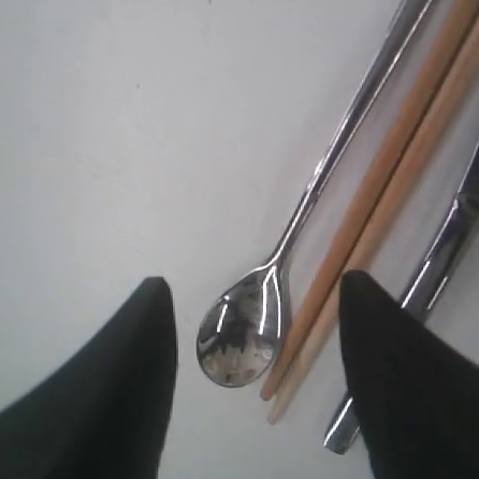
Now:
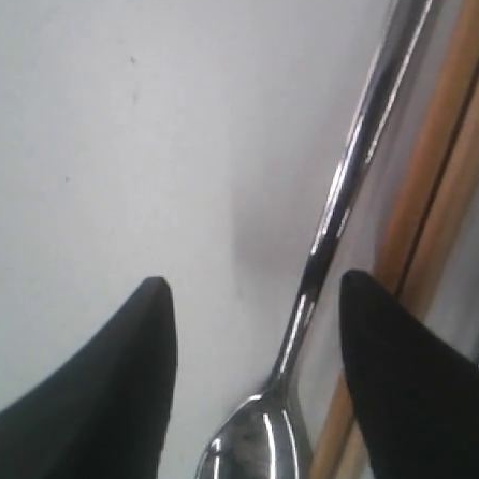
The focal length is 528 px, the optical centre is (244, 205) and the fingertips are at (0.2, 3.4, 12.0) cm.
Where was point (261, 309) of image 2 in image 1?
[272, 203]
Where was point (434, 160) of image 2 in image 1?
[420, 104]
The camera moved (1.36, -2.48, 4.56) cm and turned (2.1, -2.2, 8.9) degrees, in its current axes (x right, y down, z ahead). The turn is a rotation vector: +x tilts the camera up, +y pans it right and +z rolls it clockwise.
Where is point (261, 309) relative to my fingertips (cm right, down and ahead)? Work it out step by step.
Same point in image 1: (272, 203)
Lens distortion: small
Corrected for the turn = (272, 203) rotated by (-2.1, 2.2, -8.9) degrees = (293, 216)
Shift in y = 216 - 309 = -93 px
Pixels from centre = 216 - 205 = 11 px
Depth = (focal length * move down - pixels from centre * move ahead) / shift = (528 * (-2.48) - 11 * 4.56) / (-93) = (-1309.44 - 50.16) / (-93) = -1359.6 / (-93) = 14.6 cm
Right of the camera = (x - centre x) * depth / focal length = (261 - 244) * 14.6 / 528 = 0.5 cm
Down from the camera = (y - centre y) * depth / focal length = (309 - 205) * 14.6 / 528 = 2.9 cm
Offset = (right, down, depth) - fingertips = (0.5, 2.9, 14.6) - (0.2, 3.4, 12.0) = (0.3, -0.5, 2.6) cm
Between the fingers? no
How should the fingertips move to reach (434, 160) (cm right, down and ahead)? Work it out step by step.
Same point in image 1: (420, 104)
Lens distortion: small
Corrected for the turn = (420, 104) rotated by (-2.1, 2.2, -8.9) degrees = (425, 95)
Shift in y = 95 - 160 = -65 px
Pixels from centre = 95 - 205 = -110 px
Depth = (focal length * move down - pixels from centre * move ahead) / shift = (528 * (-2.48) - (-110) * 4.56) / (-65) = (-1309.44 - (-501.6)) / (-65) = -807.84 / (-65) = 12.4 cm
Right of the camera = (x - centre x) * depth / focal length = (434 - 244) * 12.4 / 528 = 4.5 cm
Down from the camera = (y - centre y) * depth / focal length = (160 - 205) * 12.4 / 528 = -1.1 cm
Offset = (right, down, depth) - fingertips = (4.5, -1.1, 12.4) - (0.2, 3.4, 12.0) = (4.3, -4.5, 0.4) cm
Between the fingers? no
